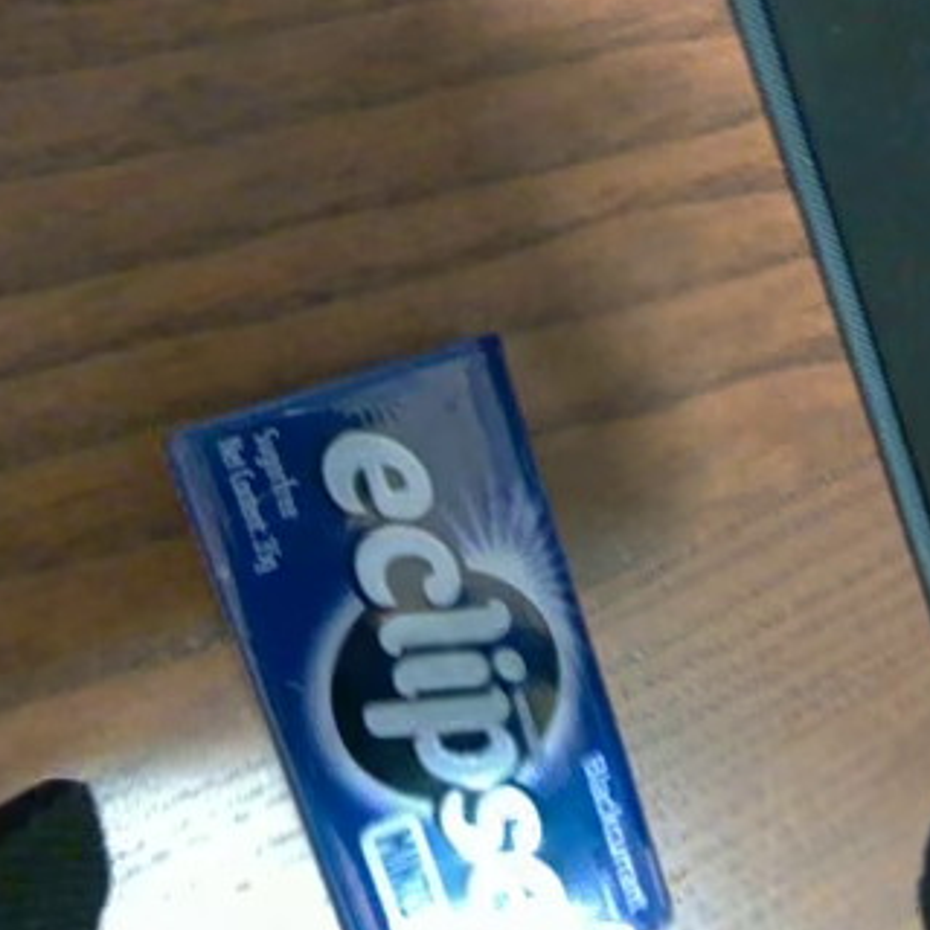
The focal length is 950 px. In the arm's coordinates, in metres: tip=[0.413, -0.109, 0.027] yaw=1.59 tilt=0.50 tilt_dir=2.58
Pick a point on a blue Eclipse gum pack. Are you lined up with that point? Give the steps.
Blue Eclipse gum pack: at (417, 661)
Spot straight below the gripper: (466, 793)
Offset right in the image: about -0.006 m
Offset up in the image: about 0.015 m
Image right, in the arm's axes = (cos(yaw), sin(yaw)) = (cos(1.59), sin(1.59)) = (-0.019, 1.000)
Image up, in the arm's axes = (-sin(yaw), cos(yaw)) = (-1.000, -0.019)
Move = offset right * image right + offset up * image up = -0.006 * (-0.019, 1.000) + 0.015 * (-1.000, -0.019) = (-0.015, -0.006) m
Target = tip + move = (0.413, -0.109) + (-0.015, -0.006) = (0.398, -0.115) m
Length of the move = sqrt((-0.015)^2 + (-0.006)^2) = 0.016 m
Lined up (within 0.02 m)? 0.016 < 0.02, so yes
